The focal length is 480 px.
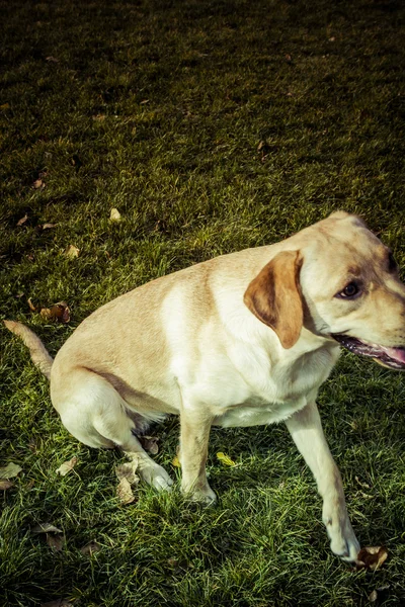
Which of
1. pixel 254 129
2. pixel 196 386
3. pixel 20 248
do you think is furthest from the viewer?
pixel 254 129

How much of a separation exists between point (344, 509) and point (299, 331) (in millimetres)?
1206

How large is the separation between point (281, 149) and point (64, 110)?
2.93 m

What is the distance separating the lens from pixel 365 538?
2.62m

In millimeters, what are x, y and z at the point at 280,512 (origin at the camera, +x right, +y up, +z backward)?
(447, -1191, -2711)

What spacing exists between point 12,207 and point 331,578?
423 centimetres

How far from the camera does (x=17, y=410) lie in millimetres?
3246

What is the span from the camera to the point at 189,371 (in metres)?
2.48

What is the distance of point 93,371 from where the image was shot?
2801 mm

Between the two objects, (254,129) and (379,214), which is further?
(254,129)

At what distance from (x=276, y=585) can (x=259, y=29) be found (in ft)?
30.7

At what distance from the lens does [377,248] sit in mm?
2213

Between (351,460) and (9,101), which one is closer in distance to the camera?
(351,460)

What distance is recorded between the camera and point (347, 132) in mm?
6082

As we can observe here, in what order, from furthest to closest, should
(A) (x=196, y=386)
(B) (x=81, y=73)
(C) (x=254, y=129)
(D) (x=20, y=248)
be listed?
(B) (x=81, y=73)
(C) (x=254, y=129)
(D) (x=20, y=248)
(A) (x=196, y=386)

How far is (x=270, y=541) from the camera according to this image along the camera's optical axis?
8.32 ft

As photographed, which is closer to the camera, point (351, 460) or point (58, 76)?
point (351, 460)

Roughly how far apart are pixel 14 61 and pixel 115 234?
4.81 m

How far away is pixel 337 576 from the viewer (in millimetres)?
2428

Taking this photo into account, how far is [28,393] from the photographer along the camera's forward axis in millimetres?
3312

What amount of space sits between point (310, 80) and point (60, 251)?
5.04 m

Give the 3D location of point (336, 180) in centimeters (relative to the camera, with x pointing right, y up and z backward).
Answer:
(149, 136, -528)

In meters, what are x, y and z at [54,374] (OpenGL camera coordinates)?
(-0.90, -0.43, -2.89)
